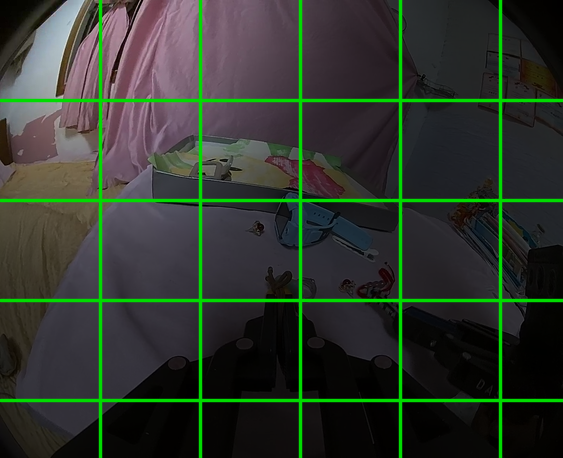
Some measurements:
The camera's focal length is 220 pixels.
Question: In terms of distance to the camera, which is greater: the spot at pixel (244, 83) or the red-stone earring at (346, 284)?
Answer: The spot at pixel (244, 83)

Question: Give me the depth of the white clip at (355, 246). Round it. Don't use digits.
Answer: Twenty-four centimetres

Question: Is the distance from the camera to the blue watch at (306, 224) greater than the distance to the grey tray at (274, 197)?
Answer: No

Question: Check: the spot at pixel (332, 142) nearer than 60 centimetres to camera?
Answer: No

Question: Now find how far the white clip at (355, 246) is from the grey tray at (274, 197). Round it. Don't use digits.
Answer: Eleven centimetres

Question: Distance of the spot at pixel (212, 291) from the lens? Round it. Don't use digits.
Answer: Fifteen centimetres

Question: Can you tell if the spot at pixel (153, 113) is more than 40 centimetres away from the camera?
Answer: Yes

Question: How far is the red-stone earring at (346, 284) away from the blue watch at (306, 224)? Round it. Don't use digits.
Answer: Seven centimetres

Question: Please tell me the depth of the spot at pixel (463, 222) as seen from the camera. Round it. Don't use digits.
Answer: Eighty-three centimetres

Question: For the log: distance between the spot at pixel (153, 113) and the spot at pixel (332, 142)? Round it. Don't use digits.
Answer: Eighty-nine centimetres

